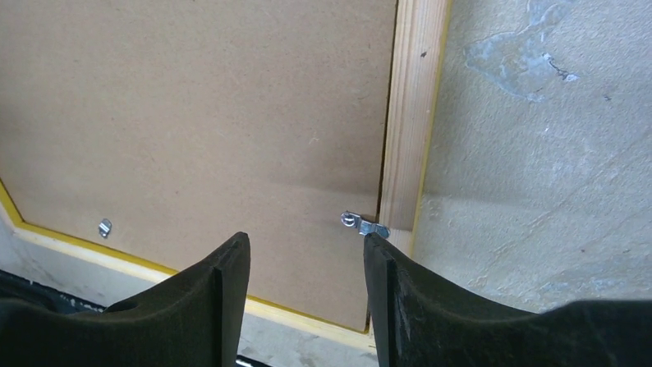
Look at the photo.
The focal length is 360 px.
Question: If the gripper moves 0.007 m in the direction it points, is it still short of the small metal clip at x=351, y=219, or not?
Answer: Yes

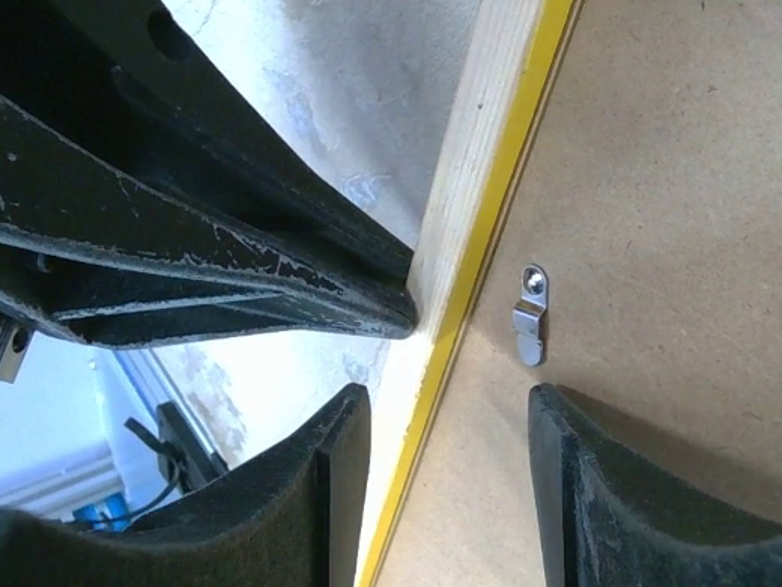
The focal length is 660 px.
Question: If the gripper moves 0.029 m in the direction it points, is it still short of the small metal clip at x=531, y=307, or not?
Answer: No

